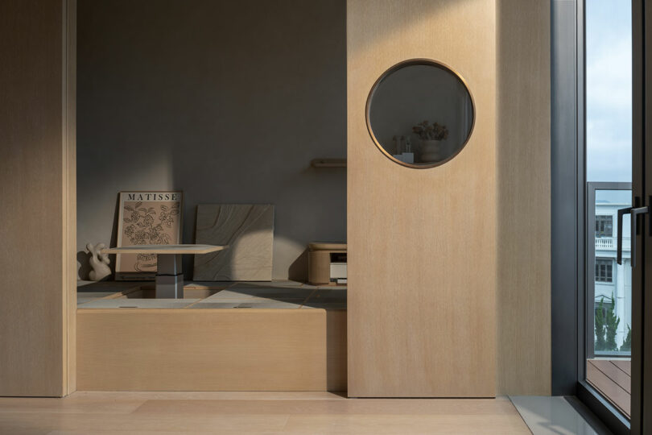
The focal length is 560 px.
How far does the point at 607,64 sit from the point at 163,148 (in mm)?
3609

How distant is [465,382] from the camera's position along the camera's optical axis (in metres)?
2.77

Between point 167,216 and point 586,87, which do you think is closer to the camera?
point 586,87

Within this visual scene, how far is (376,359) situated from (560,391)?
0.93 m

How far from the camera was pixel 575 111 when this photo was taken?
2.81 m

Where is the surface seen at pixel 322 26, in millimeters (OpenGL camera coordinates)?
(-31, 1616, -4793)

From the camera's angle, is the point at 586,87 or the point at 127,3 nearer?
the point at 586,87

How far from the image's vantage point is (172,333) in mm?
2930

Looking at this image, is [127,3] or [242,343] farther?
[127,3]

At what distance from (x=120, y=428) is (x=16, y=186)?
131 cm

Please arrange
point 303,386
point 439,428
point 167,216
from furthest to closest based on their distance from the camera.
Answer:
point 167,216
point 303,386
point 439,428

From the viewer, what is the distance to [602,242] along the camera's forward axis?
2.48 metres

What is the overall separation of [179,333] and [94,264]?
2210 mm

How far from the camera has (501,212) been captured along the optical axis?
283 cm

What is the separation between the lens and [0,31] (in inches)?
110

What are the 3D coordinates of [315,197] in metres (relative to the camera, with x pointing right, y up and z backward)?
(-0.09, 0.17, -4.82)

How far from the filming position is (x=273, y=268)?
4.84 metres

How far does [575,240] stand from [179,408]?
2.08 m

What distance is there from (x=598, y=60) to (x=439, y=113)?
28.6 inches

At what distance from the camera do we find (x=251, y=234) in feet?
15.6

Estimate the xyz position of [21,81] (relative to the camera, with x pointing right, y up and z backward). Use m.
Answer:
(-1.51, 0.67, -2.80)

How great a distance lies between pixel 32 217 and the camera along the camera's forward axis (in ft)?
9.23

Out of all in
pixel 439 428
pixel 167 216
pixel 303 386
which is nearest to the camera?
pixel 439 428
